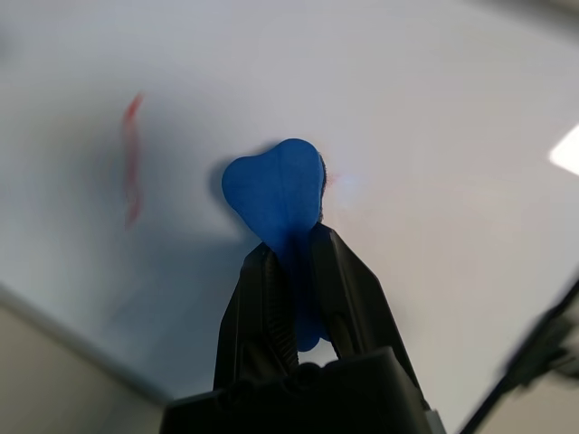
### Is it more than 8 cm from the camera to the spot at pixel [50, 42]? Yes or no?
yes

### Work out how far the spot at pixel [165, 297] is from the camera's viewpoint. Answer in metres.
0.169

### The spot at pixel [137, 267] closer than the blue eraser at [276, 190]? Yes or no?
no

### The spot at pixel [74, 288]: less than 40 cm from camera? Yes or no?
yes

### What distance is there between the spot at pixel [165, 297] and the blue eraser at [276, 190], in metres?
0.084

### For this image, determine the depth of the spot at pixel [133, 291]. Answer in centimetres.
17.0

